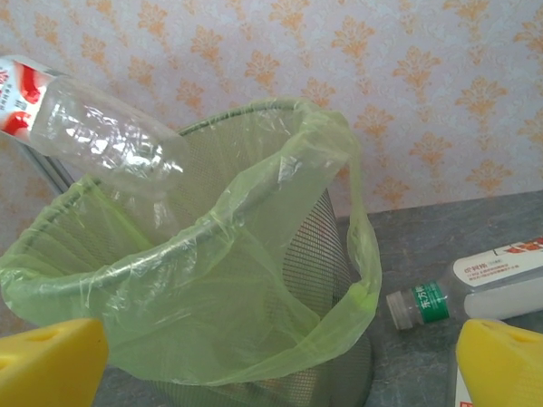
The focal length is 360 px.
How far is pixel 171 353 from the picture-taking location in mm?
220

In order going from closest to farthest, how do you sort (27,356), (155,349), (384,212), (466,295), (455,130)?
(27,356)
(155,349)
(466,295)
(455,130)
(384,212)

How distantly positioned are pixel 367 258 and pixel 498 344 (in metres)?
0.204

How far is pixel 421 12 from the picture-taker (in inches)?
16.95

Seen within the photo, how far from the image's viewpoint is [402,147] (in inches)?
21.14

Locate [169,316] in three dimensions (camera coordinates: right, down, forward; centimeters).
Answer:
(-5.7, 6.3, 19.9)

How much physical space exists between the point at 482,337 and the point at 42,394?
9.7cm

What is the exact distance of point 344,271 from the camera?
0.946 feet

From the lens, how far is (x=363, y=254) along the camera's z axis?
28.0cm

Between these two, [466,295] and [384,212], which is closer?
[466,295]

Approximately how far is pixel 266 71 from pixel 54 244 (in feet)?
1.236

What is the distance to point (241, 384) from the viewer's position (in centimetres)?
26.5

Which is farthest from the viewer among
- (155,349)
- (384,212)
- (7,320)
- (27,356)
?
(7,320)

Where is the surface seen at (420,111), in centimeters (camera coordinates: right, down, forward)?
(21.2, -13.2, 49.7)

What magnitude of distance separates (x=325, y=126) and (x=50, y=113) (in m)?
0.207

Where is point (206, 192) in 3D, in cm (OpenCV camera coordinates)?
(-7.9, -1.3, 43.1)

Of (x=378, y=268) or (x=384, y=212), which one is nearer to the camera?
(x=378, y=268)

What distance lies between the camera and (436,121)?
499mm

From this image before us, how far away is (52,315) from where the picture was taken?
0.210 m

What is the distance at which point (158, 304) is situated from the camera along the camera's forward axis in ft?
0.634

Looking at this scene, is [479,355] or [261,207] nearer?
[479,355]

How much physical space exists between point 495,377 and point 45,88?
0.319 meters

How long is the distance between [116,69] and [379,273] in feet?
1.904
